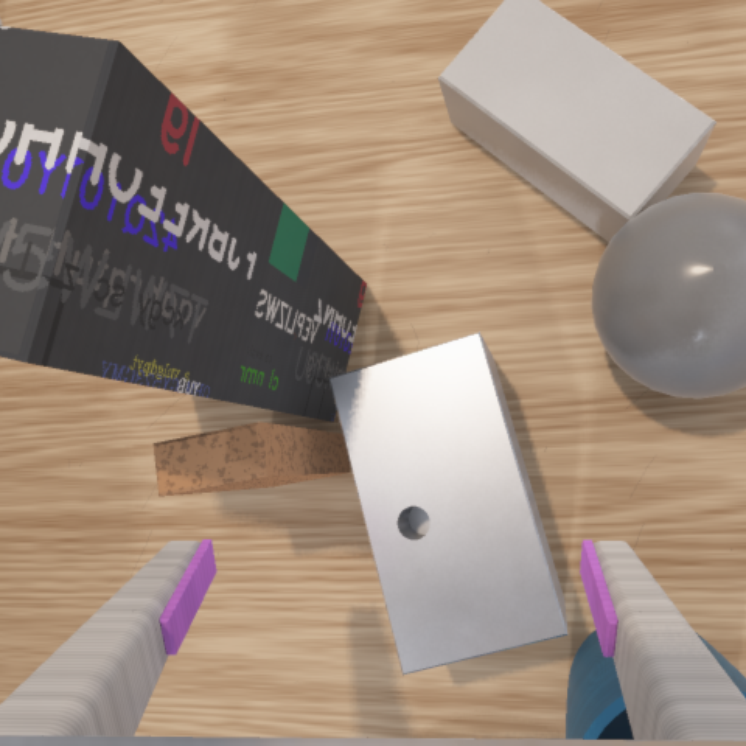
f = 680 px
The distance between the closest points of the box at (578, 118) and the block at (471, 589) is 0.049m.
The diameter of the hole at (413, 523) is 0.008m.
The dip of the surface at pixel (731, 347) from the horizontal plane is 40 degrees.
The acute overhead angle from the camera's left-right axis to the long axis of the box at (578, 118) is 42 degrees.
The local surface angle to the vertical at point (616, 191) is 90 degrees.
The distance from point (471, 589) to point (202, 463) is 0.068m.
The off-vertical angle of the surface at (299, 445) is 0 degrees.
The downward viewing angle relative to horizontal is 73 degrees.
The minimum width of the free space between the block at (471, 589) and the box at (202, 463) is 0.011m.
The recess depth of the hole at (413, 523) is 0.014m.
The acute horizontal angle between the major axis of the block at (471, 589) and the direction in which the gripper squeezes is 75 degrees.
